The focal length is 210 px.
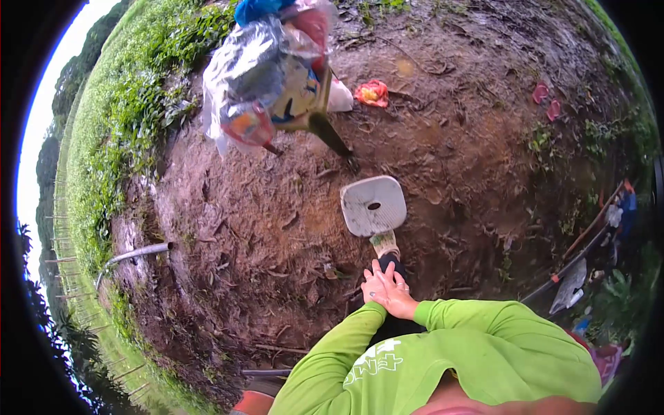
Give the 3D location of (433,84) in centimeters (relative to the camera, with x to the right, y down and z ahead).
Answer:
(49.5, -66.4, 96.1)

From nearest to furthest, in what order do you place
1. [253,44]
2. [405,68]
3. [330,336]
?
[330,336] < [253,44] < [405,68]

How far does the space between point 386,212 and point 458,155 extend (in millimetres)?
518

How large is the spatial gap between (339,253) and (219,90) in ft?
2.990

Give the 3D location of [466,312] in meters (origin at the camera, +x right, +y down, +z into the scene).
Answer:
(0.242, 0.212, 0.328)

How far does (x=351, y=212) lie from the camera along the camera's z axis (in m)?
0.867

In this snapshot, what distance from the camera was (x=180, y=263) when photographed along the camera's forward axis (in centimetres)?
120.5

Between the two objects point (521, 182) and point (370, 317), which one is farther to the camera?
point (521, 182)

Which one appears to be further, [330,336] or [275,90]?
[275,90]

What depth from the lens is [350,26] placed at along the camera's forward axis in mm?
1103

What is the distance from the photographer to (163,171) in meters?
1.321

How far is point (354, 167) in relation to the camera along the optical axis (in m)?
1.037

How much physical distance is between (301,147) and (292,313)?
3.431ft

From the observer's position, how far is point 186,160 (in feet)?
3.970

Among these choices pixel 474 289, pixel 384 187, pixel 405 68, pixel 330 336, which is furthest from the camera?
pixel 474 289

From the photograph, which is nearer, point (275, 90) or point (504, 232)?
point (275, 90)

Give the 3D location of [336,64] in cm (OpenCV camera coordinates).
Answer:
(-4.7, -82.7, 105.1)

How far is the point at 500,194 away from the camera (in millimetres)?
973

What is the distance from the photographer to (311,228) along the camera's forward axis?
1.082 m

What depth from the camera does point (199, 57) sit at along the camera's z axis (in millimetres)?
1209

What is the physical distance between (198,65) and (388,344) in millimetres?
2210

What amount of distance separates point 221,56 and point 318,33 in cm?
31.1

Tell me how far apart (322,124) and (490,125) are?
36.88 inches
